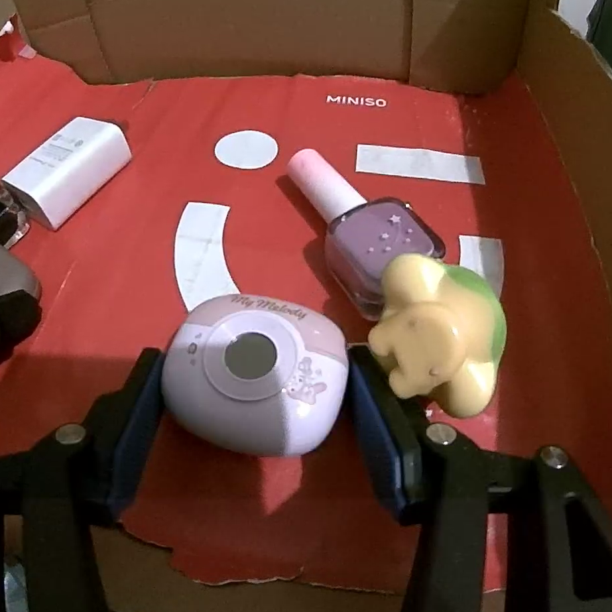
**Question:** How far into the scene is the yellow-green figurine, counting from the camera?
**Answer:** 8.7cm.

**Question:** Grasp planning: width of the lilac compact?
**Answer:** 5.0cm.

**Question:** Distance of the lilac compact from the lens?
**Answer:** 9.7cm.

